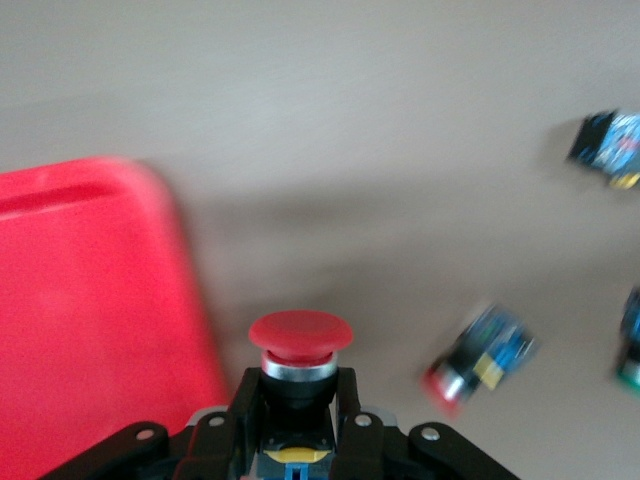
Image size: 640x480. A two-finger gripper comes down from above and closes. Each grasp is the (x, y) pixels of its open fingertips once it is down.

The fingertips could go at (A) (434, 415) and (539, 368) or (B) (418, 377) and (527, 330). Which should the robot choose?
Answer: B

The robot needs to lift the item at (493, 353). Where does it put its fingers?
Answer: [[421, 388], [519, 318]]

